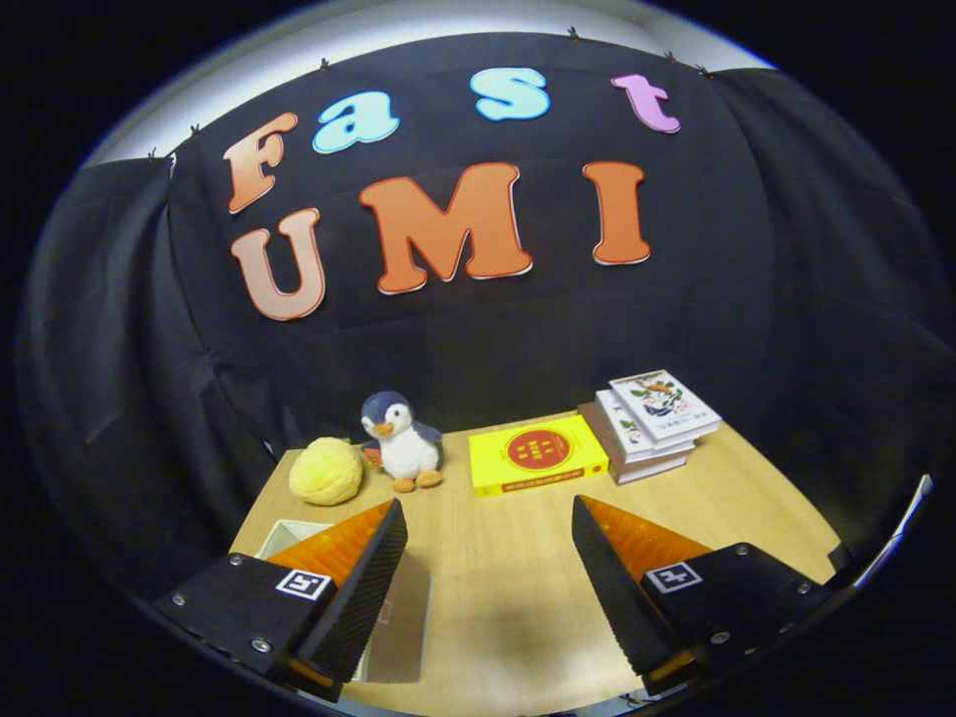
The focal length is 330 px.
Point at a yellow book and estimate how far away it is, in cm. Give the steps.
Location: (538, 454)
Endpoints: (471, 467), (599, 443)
Apparent size = √((599 - 471)² + (467 - 443)²) = 130 px
Physical size ≈ 25.9 cm
Depth = focal length × physical size / apparent size = 330 × 25.9 / 130 = 65.7 cm
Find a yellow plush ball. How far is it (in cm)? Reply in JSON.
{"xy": [326, 476], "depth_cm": 55.4}
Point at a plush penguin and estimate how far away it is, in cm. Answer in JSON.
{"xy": [405, 439], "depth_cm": 60.6}
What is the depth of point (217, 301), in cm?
72.7
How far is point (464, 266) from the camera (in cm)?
70.1
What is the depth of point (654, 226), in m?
0.659
